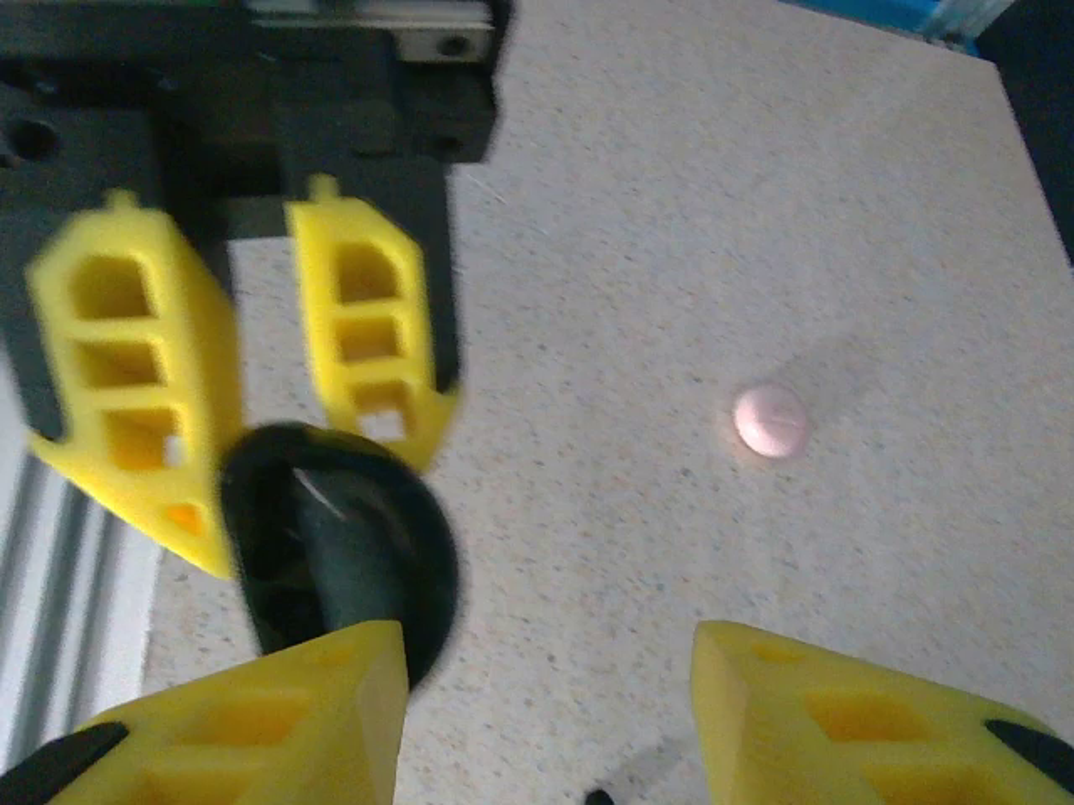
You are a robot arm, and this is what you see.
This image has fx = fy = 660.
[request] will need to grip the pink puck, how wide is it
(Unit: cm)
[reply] Probably around 4.7 cm.
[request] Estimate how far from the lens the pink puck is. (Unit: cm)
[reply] Close to 40.7 cm.
